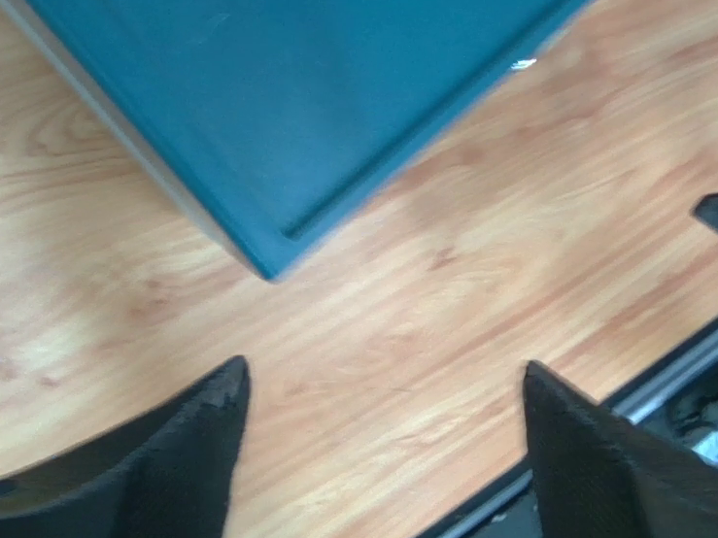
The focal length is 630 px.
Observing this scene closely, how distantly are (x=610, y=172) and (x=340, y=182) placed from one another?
1.122 feet

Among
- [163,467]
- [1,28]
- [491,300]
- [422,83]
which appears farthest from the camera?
[491,300]

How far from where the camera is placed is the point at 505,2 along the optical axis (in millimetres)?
244

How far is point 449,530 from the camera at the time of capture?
51.1 cm

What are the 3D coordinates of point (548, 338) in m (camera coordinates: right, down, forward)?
(0.156, 0.057, 0.511)

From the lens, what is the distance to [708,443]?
62.7 cm

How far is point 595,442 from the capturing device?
9.3 cm

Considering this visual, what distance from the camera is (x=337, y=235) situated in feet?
1.346

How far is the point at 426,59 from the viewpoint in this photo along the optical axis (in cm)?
23.5

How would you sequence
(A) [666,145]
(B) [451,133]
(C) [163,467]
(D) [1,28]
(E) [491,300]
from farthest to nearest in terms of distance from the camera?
1. (A) [666,145]
2. (E) [491,300]
3. (B) [451,133]
4. (D) [1,28]
5. (C) [163,467]

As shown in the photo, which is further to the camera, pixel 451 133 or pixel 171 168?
pixel 451 133

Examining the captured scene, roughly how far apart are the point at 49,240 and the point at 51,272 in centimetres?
1.7

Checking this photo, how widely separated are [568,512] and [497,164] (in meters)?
0.370

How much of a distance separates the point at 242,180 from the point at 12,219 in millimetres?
177

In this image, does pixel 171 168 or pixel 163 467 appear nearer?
pixel 163 467

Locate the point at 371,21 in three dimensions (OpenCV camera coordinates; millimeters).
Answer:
(5, -86, 224)

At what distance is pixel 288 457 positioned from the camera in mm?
430

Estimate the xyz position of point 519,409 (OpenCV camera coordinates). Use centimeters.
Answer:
(13.3, 11.7, 51.4)

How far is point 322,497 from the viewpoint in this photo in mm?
449

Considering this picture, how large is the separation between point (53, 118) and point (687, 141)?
0.482 metres

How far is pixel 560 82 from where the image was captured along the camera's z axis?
460mm

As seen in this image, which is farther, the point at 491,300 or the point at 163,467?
the point at 491,300

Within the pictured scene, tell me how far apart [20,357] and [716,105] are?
56.2 cm
